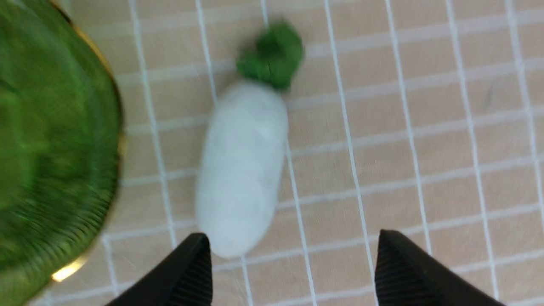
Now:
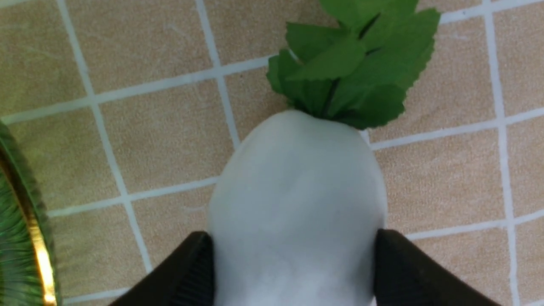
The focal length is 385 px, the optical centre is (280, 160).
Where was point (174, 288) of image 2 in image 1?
on the gripper
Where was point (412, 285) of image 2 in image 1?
on the gripper
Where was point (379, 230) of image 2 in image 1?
on the gripper
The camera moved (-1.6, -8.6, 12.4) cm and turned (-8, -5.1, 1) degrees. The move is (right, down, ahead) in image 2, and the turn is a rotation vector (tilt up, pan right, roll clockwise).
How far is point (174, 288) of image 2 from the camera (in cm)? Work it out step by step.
Match in image 1: it moves with the camera, so can't triangulate
Depth by eye: about 8.4 cm
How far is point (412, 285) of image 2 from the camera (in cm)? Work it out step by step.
Match in image 1: it moves with the camera, so can't triangulate
Depth by eye: about 8.8 cm
